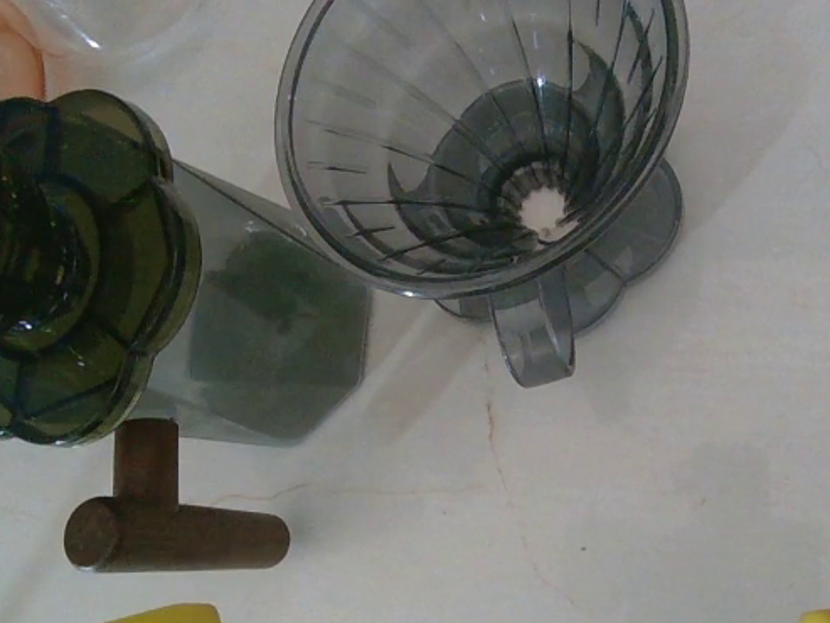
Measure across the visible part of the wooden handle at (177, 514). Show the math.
Physical size ≈ 4.3 cm
Edges: (177, 425), (177, 571)
Apparent size = 571 − 425 = 146 px
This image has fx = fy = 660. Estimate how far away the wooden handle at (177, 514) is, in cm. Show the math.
Depth = focal length × physical size / apparent size = 660 × 4.3 / 146 = 19.4 cm
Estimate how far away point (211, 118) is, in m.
0.289
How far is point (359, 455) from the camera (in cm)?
24.9
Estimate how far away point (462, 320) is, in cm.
24.2
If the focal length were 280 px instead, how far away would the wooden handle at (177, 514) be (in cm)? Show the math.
Depth = focal length × physical size / apparent size = 280 × 4.3 / 146 = 8.2 cm
